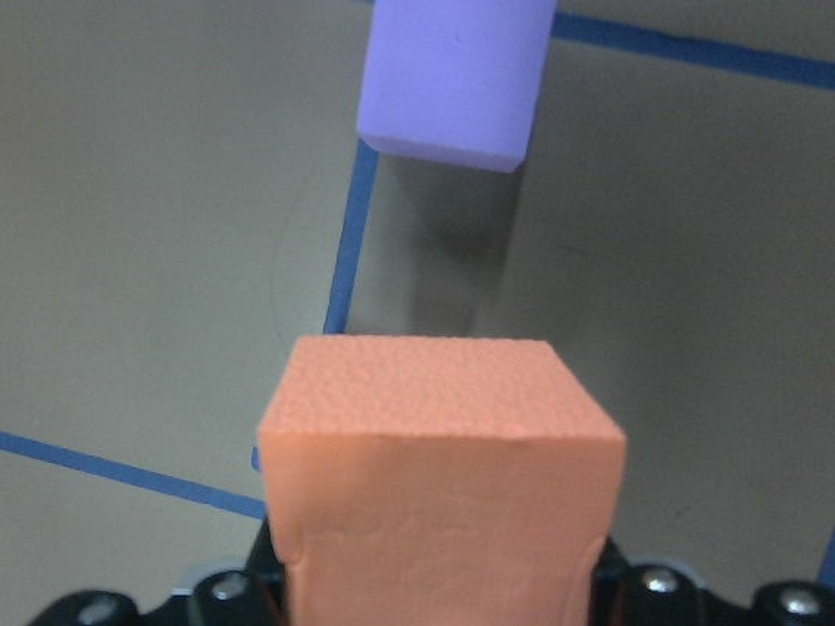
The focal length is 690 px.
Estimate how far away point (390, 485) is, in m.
0.110
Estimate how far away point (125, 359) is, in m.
0.327
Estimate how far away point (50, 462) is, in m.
0.343
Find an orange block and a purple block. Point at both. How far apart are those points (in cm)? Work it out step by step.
Orange block: at (444, 470), depth ≈ 10.8 cm
Purple block: at (454, 66), depth ≈ 22.6 cm
Gap in the image plane ≈ 11.3 cm
Depth gap = 22.6 - 10.8 = 11.8 cm
Straight-line distance = √(gap in the image plane² + depth gap²) = √(11.3² + 11.8²) = 16.3 cm
